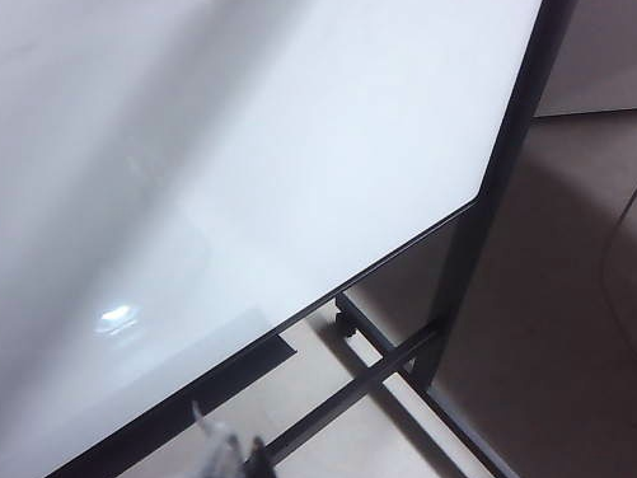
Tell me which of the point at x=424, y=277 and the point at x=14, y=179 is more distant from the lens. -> the point at x=424, y=277
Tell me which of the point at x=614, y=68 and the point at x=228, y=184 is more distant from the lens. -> the point at x=614, y=68
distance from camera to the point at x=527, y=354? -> approximately 1.36 metres
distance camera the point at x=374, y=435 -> approximately 1.24 metres
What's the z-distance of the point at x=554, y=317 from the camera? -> approximately 1.42 metres
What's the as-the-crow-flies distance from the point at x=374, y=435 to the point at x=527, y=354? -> approximately 0.41 metres
